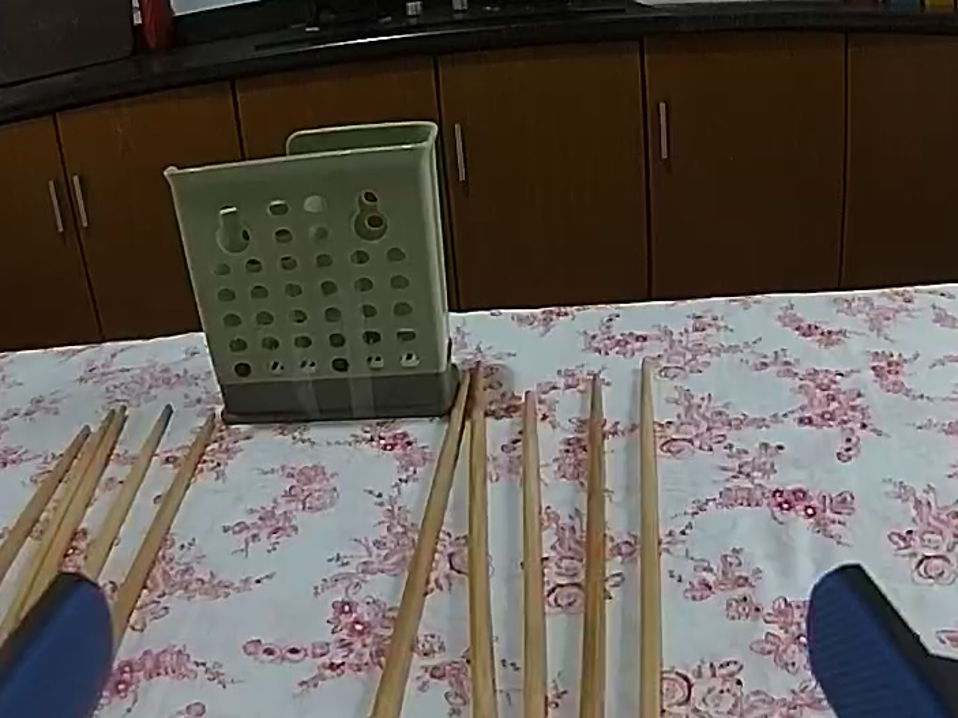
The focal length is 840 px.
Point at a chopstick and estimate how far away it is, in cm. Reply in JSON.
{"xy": [387, 705], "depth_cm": 25.5}
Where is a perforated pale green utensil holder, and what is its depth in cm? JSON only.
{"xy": [312, 250], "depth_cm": 40.1}
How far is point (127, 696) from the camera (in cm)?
26.4
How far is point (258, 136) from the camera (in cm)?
149.3
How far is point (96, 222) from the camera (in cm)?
155.0
